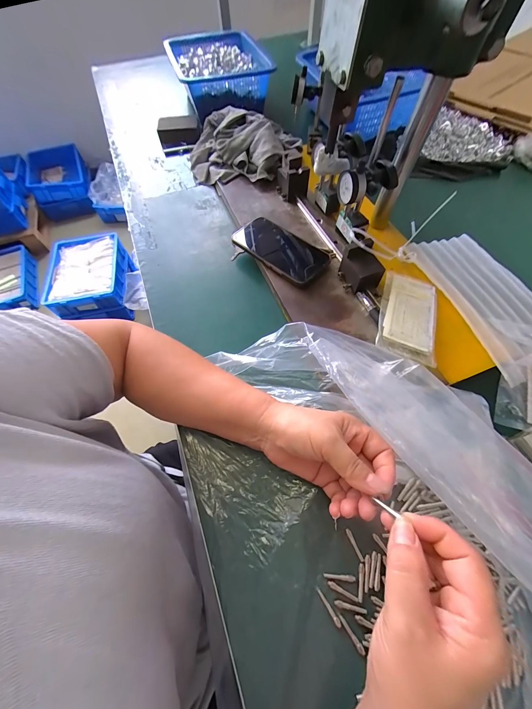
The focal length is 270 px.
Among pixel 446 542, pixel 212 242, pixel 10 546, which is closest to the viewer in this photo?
pixel 10 546

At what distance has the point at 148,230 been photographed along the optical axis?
520 mm

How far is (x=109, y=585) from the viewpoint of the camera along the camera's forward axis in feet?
0.552

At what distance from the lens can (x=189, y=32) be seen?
0.683 m

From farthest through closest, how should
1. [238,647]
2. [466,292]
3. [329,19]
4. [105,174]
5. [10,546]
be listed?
[105,174], [466,292], [329,19], [238,647], [10,546]

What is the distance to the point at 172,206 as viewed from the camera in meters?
0.559

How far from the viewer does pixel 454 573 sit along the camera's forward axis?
0.168 meters

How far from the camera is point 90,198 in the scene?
1.729 m

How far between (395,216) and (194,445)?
58.8 centimetres

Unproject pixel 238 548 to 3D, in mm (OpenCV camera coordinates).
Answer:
(-27, 195, 264)

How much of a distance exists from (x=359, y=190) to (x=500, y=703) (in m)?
0.507

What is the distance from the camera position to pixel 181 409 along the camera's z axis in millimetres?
293

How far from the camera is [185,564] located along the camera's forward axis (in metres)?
0.261

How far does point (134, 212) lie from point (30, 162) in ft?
7.483

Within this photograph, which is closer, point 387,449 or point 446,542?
point 446,542

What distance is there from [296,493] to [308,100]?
655 millimetres

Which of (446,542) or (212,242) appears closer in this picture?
(446,542)

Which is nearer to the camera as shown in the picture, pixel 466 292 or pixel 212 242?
pixel 466 292

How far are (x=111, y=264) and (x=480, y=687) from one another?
1.533 metres

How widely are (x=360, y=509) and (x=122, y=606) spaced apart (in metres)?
0.183

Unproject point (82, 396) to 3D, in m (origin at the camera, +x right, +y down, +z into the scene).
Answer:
(-0.166, 0.039, 0.241)

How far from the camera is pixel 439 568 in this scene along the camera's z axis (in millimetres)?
187

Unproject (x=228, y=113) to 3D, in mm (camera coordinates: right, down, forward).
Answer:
(-79, -506, 570)
